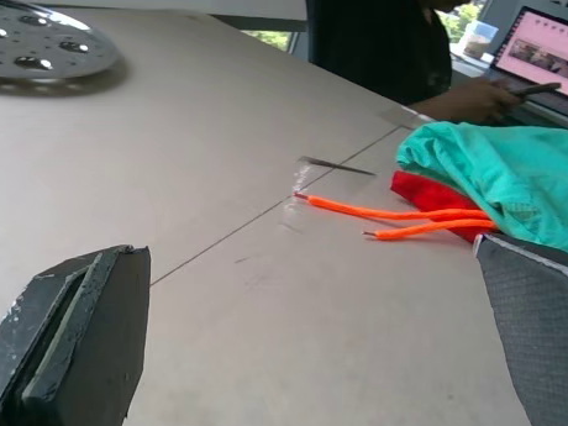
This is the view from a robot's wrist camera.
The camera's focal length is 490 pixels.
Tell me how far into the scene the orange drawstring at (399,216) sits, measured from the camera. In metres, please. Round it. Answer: About 0.34 m.
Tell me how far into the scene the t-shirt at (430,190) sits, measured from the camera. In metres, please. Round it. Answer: About 0.37 m.
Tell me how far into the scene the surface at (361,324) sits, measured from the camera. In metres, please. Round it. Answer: About 0.24 m.
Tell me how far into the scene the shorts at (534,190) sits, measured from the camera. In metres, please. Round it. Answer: About 0.34 m.
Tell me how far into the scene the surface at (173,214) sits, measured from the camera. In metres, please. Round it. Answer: About 0.27 m.
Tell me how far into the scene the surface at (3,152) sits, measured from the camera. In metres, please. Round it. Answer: About 0.26 m.
